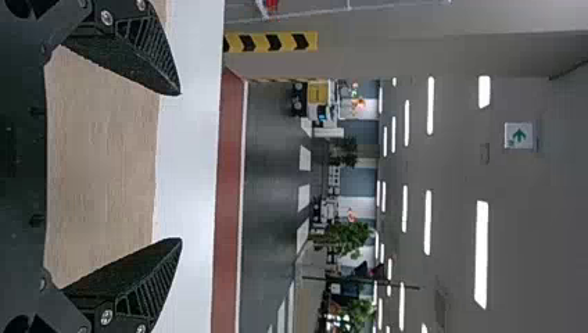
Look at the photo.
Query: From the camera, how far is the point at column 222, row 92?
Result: 253 cm.
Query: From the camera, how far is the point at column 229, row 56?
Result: 227 cm.
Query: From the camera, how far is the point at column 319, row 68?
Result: 247 cm.
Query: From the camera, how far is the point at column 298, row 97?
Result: 628 cm.
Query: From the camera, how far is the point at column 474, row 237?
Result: 386 cm.
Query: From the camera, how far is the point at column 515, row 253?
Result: 293 cm.
